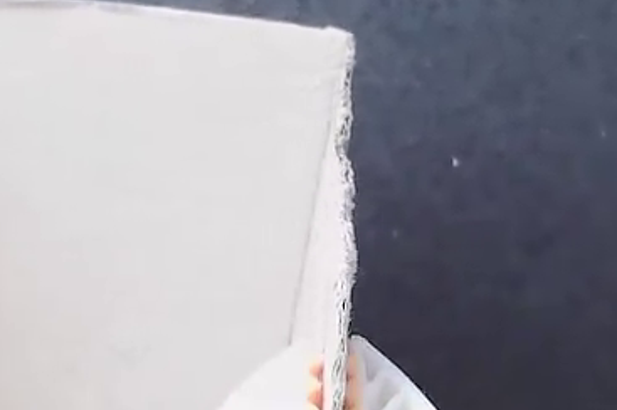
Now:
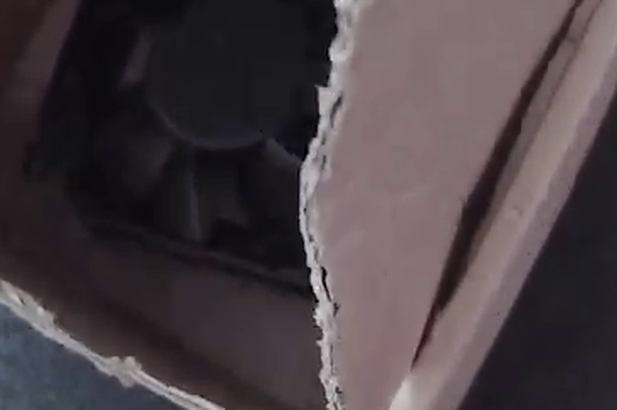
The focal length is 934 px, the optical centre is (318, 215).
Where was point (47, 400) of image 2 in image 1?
out of view
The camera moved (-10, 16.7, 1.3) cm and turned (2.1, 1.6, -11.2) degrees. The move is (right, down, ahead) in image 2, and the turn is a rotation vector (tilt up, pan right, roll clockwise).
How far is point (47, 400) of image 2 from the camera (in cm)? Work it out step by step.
Match in image 1: out of view, so can't triangulate
Estimated depth: about 25.5 cm
